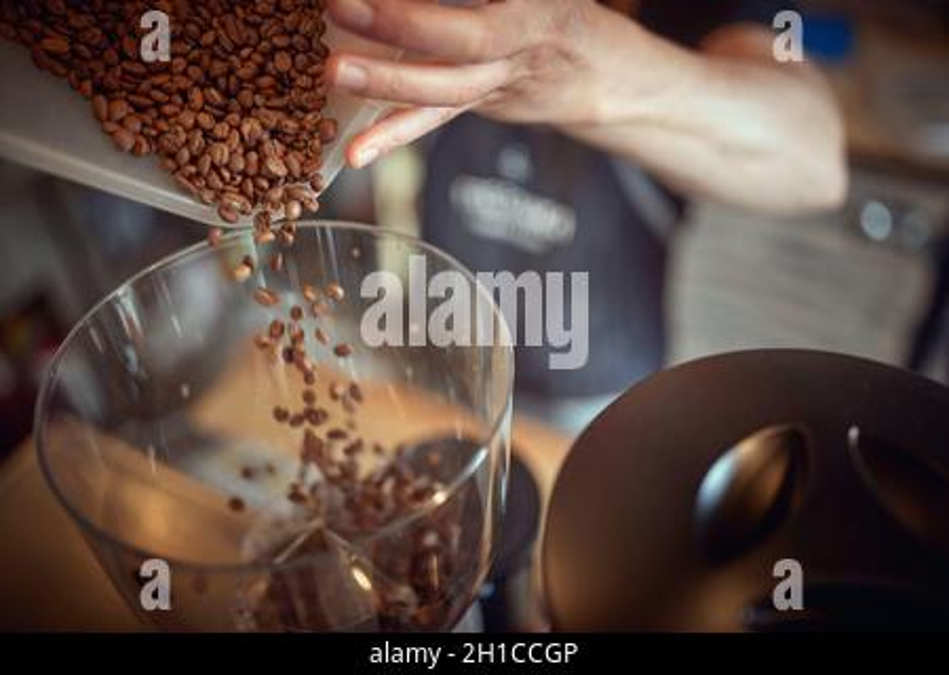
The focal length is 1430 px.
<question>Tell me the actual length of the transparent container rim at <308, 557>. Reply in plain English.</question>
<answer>Measured along its longest side, the transparent container rim at <308, 557> is about 177 mm.</answer>
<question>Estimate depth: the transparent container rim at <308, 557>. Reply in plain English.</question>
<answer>The scene depth at the transparent container rim at <308, 557> is 503 mm.</answer>
